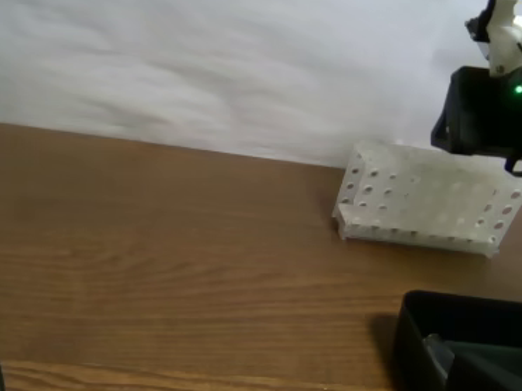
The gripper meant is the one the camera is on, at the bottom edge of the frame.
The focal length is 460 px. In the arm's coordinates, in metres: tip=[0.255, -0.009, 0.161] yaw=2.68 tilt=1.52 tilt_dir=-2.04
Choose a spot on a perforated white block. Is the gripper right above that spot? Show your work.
Perforated white block: pixel (424, 198)
Spot straight below the gripper: below the picture
Error right in the picture ≈ 0.218 m
Error up in the picture ≈ 0.355 m
Picture right, in the arm's axes = (cos(yaw), sin(yaw)) = (cos(2.68), sin(2.68)) = (-0.895, 0.445)
Picture up, in the arm's axes = (-sin(yaw), cos(yaw)) = (-0.445, -0.895)
Move = error right × picture right + error up × picture up = 0.218 × (-0.895, 0.445) + 0.355 × (-0.445, -0.895) = (-0.353, -0.221) m
Target = tip + move = (0.255, -0.009) + (-0.353, -0.221) = (-0.098, -0.230) m
Distance to move = √((-0.353)² + (-0.221)²) = 0.416 m
Lined up (within 0.02 m)? 0.416 ≥ 0.02, so no
